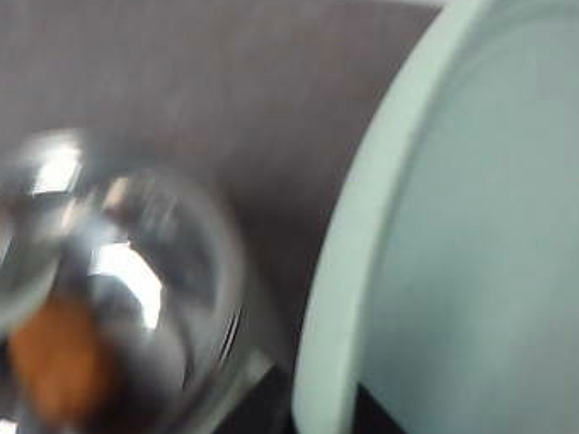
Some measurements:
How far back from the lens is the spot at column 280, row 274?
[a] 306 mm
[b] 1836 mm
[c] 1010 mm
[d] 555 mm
d
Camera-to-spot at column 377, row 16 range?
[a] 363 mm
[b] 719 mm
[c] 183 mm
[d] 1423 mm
b
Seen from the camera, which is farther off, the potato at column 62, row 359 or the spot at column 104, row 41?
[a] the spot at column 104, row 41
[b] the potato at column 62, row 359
a
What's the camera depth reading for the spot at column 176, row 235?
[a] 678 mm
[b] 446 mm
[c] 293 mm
b
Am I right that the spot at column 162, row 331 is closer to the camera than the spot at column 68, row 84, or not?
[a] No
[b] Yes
b
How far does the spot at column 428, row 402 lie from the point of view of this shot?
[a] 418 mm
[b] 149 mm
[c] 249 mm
b
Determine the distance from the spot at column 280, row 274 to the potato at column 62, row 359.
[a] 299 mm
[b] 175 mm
b
